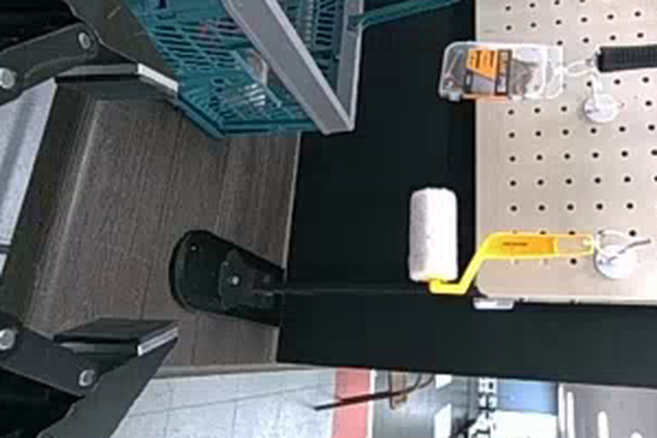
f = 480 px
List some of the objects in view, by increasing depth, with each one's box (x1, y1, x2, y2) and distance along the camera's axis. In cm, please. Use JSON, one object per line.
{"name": "yellow paint roller", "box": [407, 188, 596, 296], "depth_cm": 41.7}
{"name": "clear plastic hardware package", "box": [438, 42, 565, 101], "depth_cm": 47.0}
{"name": "metal pegboard hook", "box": [593, 230, 653, 280], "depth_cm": 47.1}
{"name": "metal pegboard hook", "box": [583, 70, 622, 123], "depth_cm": 51.7}

